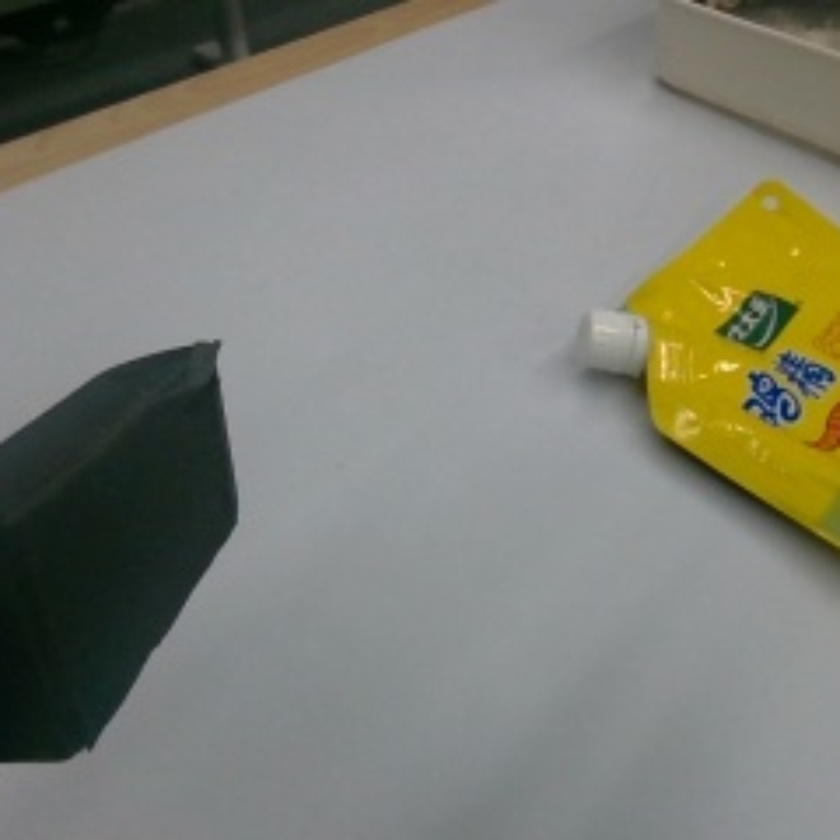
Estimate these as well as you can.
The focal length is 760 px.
To blur out the yellow pouch at (799,337) for privacy, which half of the image should I blur, left or right?
Answer:
Right.
Suppose the yellow pouch at (799,337) gets towed away from the white screw cap at (614,330). Which side of the yellow pouch at (799,337) is at the front, right or left?
Answer:
Right.
